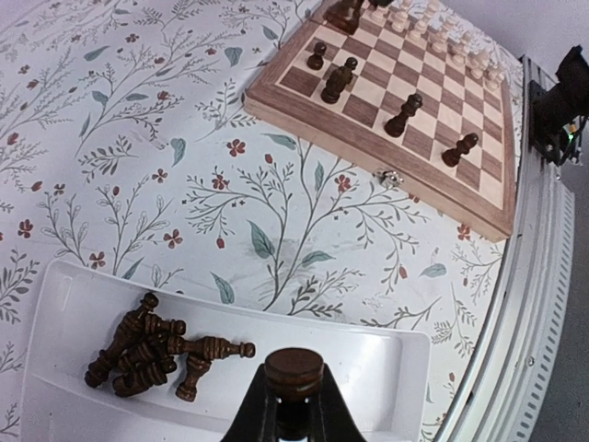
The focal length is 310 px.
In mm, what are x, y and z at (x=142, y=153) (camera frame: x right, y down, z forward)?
(-126, -53, 241)

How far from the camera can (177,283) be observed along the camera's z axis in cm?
21.1

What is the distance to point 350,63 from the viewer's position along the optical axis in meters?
0.26

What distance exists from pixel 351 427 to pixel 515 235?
0.33 m

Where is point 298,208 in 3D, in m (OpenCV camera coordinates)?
(0.005, -0.006, 0.250)

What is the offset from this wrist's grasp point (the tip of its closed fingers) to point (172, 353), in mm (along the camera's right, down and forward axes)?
(-78, 37, 87)

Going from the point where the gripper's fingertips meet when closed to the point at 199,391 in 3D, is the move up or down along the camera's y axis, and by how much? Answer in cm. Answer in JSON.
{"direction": "down", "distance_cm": 6.7}

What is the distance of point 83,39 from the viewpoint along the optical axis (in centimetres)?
27.7

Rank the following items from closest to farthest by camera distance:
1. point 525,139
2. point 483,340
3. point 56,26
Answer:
1. point 483,340
2. point 56,26
3. point 525,139

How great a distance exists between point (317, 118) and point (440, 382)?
9.75 inches

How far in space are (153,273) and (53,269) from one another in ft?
0.24

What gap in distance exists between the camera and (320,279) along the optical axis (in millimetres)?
232

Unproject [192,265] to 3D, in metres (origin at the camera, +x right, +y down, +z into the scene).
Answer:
(-0.071, 0.036, 0.217)

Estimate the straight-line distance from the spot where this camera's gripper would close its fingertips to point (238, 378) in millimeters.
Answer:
121

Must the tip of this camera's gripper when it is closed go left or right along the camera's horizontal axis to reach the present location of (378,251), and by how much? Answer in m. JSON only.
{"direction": "right", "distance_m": 0.071}

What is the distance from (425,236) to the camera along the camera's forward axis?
10.41 inches

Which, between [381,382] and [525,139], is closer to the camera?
[381,382]

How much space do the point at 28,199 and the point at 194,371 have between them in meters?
0.20

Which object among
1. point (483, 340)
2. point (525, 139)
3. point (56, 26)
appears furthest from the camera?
point (525, 139)

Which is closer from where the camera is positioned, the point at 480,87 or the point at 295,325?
the point at 295,325

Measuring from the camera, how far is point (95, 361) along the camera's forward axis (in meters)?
0.17

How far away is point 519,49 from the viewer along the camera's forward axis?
0.49 m

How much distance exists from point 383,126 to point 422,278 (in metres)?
0.14

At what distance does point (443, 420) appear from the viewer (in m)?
0.20

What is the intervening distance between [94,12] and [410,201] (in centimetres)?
45.0

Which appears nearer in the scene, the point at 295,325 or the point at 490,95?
the point at 295,325

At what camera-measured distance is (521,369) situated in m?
0.23
